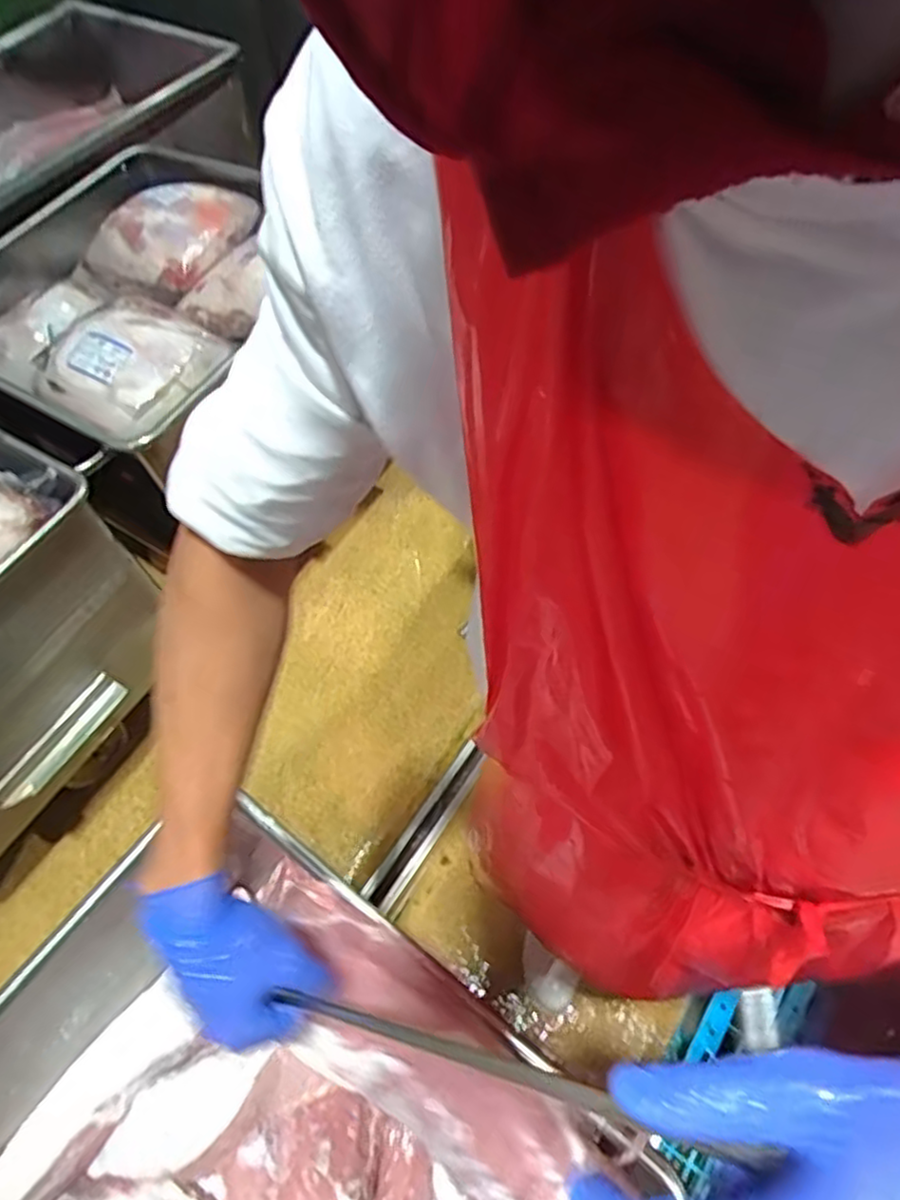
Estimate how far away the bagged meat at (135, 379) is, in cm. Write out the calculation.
Opposite edges: (69, 330), (189, 400)
Real size ≈ 23.3 cm
Size in the image = √((189 - 69)² + (400 - 330)²) = 139 px
Focal length ≈ 690 px
Depth = focal length · real size / size in the image = 690 · 23.3 / 139 = 115.7 cm
